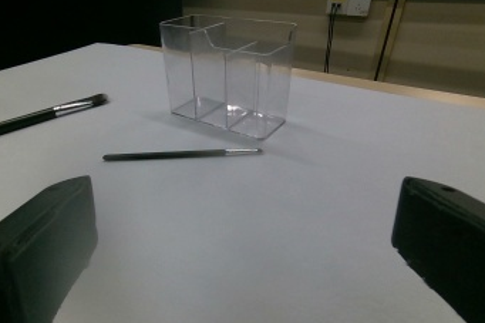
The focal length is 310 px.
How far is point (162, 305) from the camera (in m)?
0.168
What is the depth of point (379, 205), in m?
0.225
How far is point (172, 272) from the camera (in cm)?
18.5
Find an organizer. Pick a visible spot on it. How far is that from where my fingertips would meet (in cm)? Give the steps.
Where the fingertips would meet: at (240, 183), depth ≈ 11.2 cm
Organizer: at (228, 54), depth ≈ 27.8 cm
Forward = object depth − fingertip depth = 27.8 − 11.2 = 16.6 cm
Right of the fingertips ≈ 0.3 cm
Down from the fingertips ≈ -10.6 cm
Total distance = √(forward² + right² + down²) = √(16.6² + 0.3² + (-10.6)²) = 19.7 cm
